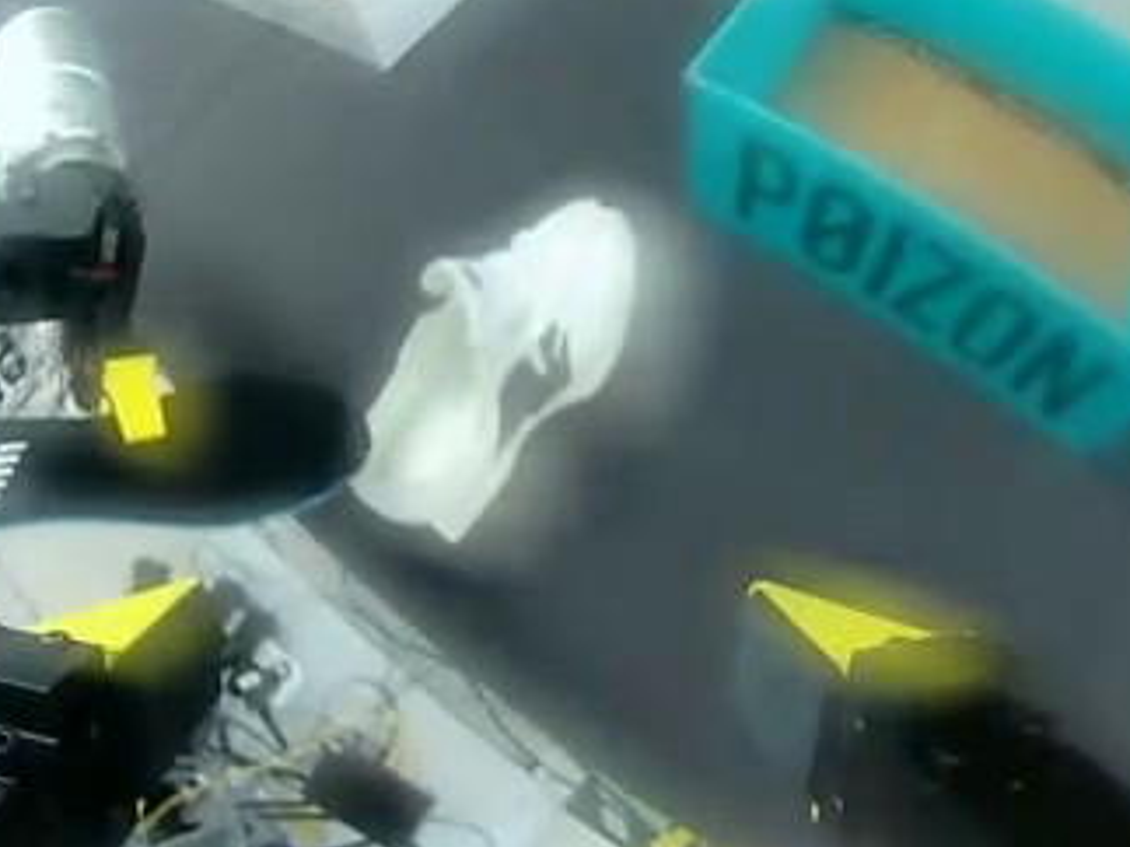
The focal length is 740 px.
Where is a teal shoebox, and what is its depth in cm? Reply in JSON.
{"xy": [1089, 372], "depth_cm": 36.6}
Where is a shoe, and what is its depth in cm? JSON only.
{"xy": [523, 337], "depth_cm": 49.2}
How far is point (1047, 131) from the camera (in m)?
0.534
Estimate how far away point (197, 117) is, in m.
0.805
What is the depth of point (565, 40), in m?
0.713
